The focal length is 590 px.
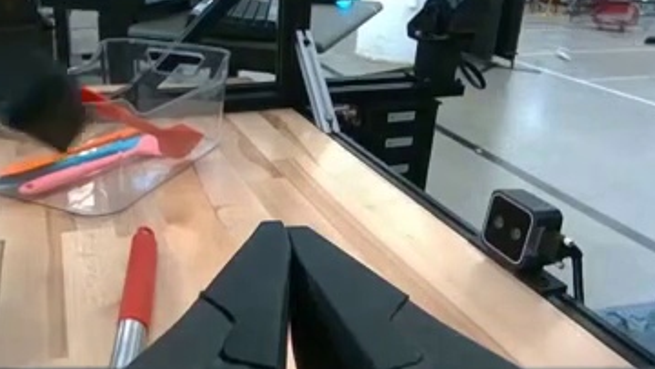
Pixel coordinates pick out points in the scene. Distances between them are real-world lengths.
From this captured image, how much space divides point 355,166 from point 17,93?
447 millimetres

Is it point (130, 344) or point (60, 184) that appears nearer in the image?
point (130, 344)

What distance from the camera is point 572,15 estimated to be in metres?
4.93

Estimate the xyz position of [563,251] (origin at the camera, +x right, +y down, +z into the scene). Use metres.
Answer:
(0.167, 0.048, 0.462)

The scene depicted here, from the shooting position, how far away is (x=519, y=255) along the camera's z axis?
1.496 feet

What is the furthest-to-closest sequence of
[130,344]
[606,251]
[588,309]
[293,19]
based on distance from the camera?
[606,251]
[293,19]
[588,309]
[130,344]

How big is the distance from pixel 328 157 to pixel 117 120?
237mm

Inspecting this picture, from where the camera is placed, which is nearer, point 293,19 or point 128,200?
point 128,200

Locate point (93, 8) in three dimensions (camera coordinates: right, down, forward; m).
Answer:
(-0.426, -0.322, 1.008)

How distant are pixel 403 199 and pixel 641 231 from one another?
211.3 cm

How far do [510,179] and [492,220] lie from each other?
231.9 centimetres

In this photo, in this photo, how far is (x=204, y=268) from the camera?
432 millimetres

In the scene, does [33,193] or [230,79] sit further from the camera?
[230,79]

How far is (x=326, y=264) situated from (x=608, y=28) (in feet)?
17.98

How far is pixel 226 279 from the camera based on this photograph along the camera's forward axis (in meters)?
0.08

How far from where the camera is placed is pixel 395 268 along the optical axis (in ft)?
1.51

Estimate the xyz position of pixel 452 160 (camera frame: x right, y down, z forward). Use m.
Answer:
(0.557, -0.113, 2.833)

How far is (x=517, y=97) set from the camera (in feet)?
12.23

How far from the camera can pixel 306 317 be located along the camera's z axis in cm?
8.8

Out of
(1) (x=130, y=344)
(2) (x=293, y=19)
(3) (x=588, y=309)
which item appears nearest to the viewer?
(1) (x=130, y=344)

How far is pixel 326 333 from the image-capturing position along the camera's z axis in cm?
7.9

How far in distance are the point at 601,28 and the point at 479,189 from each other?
10.211 feet

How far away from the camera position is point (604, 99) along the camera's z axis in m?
3.78
